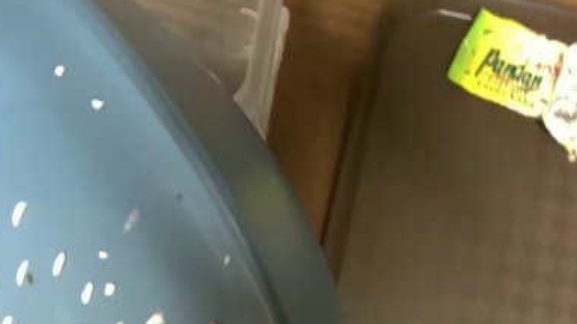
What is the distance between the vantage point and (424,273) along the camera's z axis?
0.284 m

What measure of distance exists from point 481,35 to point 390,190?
12.4 centimetres

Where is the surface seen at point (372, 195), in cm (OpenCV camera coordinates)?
(5.3, 2.1, 30.0)

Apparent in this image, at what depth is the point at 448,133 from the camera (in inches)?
12.14

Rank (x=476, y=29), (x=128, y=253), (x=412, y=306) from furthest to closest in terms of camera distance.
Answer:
(x=476, y=29) > (x=412, y=306) > (x=128, y=253)

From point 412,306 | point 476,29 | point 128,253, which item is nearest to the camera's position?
point 128,253

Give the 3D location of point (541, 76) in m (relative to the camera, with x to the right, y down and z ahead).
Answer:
(0.166, -0.057, 0.309)

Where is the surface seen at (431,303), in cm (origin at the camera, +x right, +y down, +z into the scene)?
(8.6, 8.4, 27.9)

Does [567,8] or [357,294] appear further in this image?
[567,8]

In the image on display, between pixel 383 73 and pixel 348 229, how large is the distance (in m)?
0.107

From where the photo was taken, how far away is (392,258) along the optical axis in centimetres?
28.8

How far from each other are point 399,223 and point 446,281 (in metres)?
0.045

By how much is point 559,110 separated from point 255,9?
210 millimetres

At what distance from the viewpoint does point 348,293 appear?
284mm

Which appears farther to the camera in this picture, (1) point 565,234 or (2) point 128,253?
(1) point 565,234

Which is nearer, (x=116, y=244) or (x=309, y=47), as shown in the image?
(x=116, y=244)

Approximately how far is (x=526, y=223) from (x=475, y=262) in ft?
0.137

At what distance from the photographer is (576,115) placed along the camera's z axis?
29.3 centimetres

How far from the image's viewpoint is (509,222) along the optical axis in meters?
0.289

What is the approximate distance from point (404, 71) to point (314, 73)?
0.196 ft

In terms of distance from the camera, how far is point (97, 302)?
11.7 cm

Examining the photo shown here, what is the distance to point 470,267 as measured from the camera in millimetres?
283

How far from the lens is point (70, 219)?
0.386 feet
